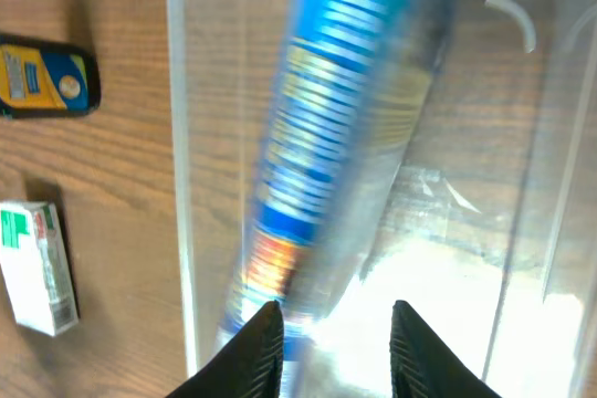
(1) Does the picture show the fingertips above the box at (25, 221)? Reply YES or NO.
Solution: NO
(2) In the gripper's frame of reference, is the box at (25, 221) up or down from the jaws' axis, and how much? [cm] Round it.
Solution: 7 centimeters down
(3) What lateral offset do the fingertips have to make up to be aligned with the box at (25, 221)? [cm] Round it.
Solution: 26 centimeters left
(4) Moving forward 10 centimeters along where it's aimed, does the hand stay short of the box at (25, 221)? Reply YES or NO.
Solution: YES
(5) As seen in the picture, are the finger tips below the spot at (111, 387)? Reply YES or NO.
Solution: NO
